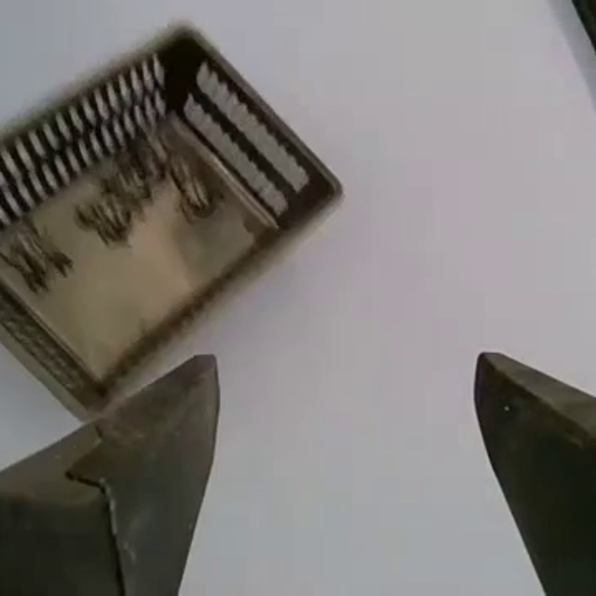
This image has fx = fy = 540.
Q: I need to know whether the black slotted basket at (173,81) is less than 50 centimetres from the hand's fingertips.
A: yes
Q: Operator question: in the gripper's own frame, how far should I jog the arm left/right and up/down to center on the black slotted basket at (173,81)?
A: 7.4 centimetres to the left, 6.2 centimetres up
